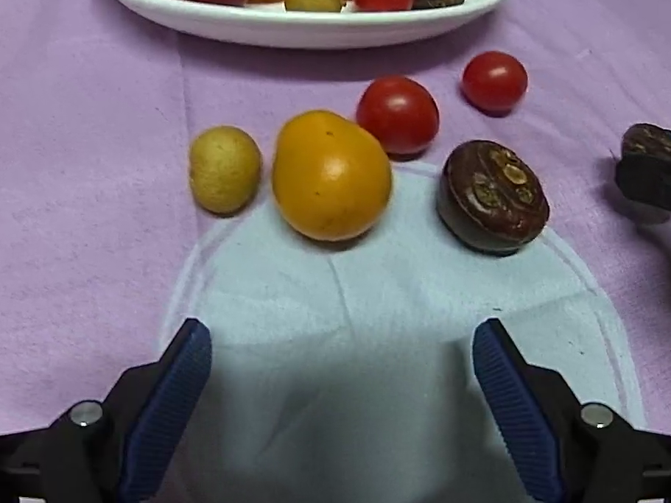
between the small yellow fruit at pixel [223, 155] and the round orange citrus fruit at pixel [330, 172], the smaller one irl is the small yellow fruit.
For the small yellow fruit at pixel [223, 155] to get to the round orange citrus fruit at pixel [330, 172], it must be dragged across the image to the right.
